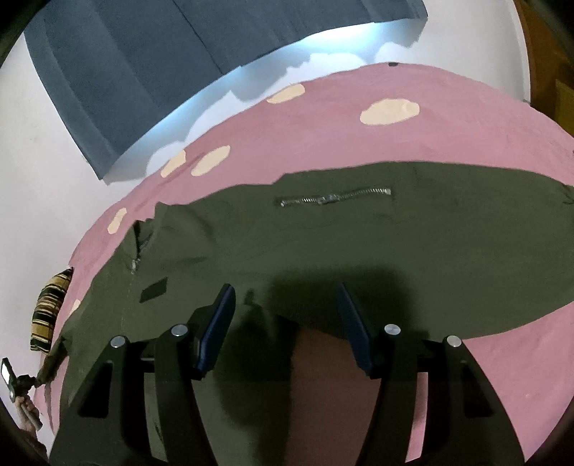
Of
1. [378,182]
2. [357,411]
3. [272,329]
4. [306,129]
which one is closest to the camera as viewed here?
[357,411]

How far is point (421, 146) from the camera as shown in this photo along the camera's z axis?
0.701ft

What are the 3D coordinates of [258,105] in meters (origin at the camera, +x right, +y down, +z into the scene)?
(-0.073, -0.352, 0.523)

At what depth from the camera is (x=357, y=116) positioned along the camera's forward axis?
31.3 cm

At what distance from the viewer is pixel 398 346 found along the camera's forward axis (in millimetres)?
67

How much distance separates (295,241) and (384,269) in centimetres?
8.4

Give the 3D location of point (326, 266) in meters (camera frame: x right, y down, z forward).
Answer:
(0.031, 0.022, 0.169)

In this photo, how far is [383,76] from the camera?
0.39 m

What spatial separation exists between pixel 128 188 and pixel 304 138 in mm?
884

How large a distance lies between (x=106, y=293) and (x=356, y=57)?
102.5cm

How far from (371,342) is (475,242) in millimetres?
126

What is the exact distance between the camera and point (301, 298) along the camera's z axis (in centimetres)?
16.0

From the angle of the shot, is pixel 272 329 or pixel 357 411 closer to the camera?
pixel 357 411

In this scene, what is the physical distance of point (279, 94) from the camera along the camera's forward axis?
504 millimetres

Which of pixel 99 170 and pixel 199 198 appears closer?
pixel 199 198

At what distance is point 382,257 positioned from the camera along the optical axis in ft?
0.50

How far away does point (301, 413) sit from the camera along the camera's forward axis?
0.11m

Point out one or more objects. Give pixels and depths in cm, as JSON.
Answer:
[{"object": "pink bed sheet", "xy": [412, 85], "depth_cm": 31.2}]
